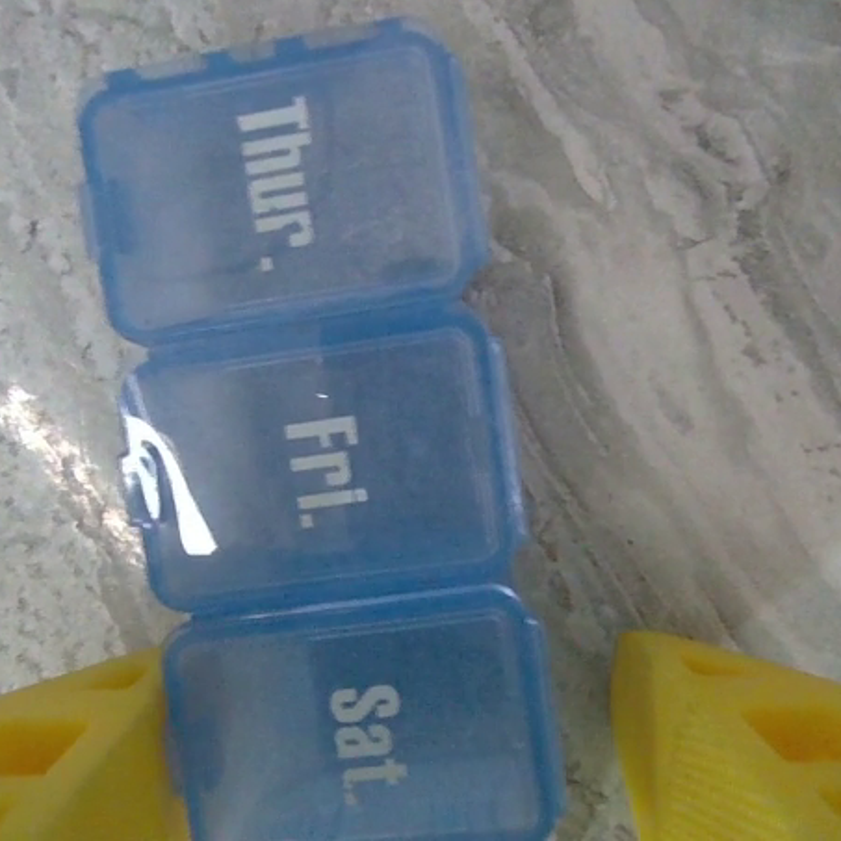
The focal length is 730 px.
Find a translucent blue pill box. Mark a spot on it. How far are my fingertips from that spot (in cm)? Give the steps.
Where the fingertips would meet: pixel (413, 670), depth ≈ 9.3 cm
Translucent blue pill box: pixel (388, 719), depth ≈ 7.8 cm
Forward = object depth - fingertip depth = 7.8 - 9.3 = -1.5 cm
Right of the fingertips ≈ -0.3 cm
Down from the fingertips ≈ 0.0 cm
Straight-line distance = sqrt(forward^2 + right^2 + down^2) = sqrt((-1.5)^2 + (-0.3)^2 + 0.0^2) = 1.5 cm
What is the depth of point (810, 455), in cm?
9.2
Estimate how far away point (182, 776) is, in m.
0.080
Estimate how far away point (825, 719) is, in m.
0.070
